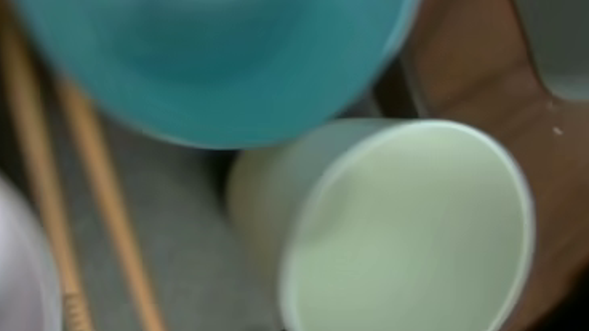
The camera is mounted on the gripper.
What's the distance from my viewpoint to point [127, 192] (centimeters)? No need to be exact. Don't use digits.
Nineteen centimetres
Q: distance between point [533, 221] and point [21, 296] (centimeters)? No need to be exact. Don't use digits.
Twenty-four centimetres
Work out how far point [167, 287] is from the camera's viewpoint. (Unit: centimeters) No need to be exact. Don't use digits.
Twenty centimetres
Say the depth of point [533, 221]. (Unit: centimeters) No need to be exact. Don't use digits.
Twenty-eight centimetres
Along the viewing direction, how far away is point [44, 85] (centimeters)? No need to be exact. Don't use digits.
Seventeen centimetres
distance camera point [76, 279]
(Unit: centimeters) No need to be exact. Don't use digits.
Eighteen centimetres
